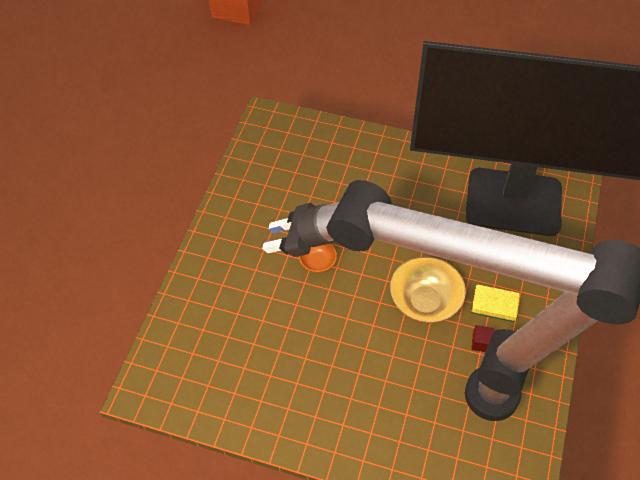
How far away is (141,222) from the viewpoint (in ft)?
9.600

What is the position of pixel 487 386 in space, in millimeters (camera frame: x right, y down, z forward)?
(314, 275, 1472)

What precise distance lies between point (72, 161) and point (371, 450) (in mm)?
2018

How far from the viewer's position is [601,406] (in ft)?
8.234

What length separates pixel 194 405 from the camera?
5.249 feet

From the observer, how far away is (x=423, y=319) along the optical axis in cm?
168.0

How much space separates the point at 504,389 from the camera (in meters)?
1.451

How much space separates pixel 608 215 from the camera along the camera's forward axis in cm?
291.2

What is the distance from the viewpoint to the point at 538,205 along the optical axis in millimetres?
1847

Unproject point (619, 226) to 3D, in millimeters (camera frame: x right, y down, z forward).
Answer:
(1102, -50, 2885)

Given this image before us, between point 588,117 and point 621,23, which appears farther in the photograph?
point 621,23

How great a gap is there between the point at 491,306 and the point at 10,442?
1635 mm

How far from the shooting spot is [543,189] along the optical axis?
1.872 m

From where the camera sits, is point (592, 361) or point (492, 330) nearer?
point (492, 330)

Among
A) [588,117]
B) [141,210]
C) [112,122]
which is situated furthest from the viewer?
[112,122]

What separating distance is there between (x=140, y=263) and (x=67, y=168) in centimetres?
55.6

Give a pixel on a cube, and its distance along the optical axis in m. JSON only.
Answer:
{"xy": [481, 338], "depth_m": 1.628}

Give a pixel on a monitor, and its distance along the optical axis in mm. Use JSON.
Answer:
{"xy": [526, 126], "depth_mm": 1639}

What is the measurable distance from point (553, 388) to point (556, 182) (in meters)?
0.528
